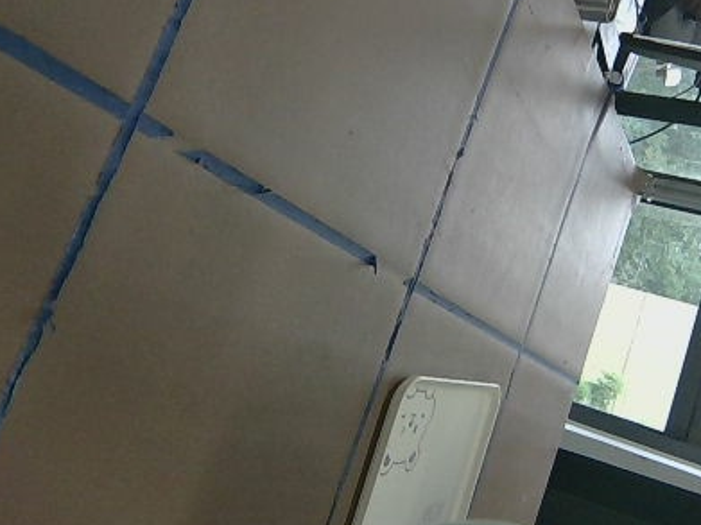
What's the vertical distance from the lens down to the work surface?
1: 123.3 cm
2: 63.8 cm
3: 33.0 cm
3: 33.0 cm
